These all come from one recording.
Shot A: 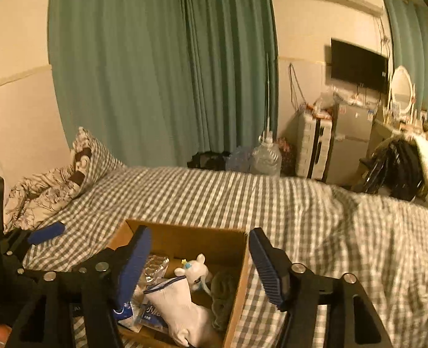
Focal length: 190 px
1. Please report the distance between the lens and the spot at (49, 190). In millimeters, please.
434mm.
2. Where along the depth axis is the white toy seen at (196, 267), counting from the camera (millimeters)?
272mm.
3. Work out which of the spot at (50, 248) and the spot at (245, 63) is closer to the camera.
The spot at (50, 248).
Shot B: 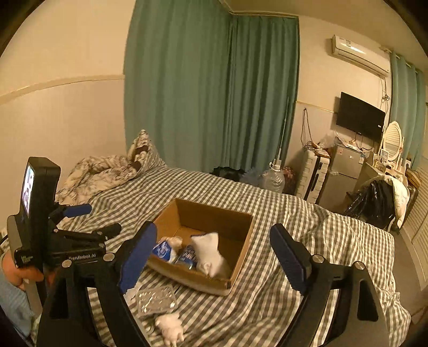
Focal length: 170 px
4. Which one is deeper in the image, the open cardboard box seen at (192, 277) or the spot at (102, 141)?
The spot at (102, 141).
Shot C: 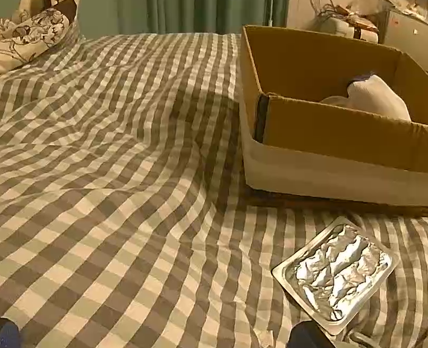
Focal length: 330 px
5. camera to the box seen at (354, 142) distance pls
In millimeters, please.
239mm.
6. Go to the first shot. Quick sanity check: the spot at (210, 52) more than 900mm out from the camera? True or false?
True.
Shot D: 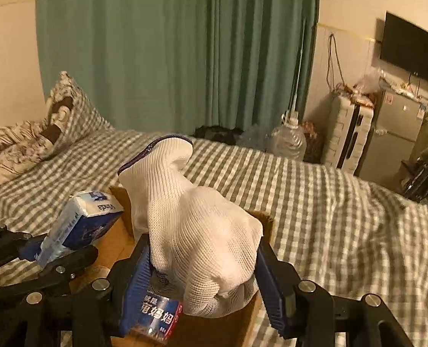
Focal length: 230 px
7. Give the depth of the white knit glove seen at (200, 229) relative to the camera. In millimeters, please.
99mm.
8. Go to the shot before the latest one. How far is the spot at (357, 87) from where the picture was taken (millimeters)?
281mm.
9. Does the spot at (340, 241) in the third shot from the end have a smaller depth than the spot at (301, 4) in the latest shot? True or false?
True.
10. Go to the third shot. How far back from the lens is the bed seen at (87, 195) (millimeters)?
185mm.
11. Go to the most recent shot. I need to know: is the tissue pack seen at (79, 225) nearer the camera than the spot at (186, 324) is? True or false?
True.
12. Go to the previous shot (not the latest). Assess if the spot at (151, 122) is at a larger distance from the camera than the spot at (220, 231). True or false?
True.
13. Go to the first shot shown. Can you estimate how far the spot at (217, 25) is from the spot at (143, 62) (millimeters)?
1109mm.
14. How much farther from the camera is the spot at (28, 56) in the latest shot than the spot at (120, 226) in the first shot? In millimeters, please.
205mm.
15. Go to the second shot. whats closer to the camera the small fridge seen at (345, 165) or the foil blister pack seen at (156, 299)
The foil blister pack.
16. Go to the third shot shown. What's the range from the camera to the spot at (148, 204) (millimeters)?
210mm.
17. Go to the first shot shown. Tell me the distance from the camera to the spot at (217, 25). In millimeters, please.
1605mm.
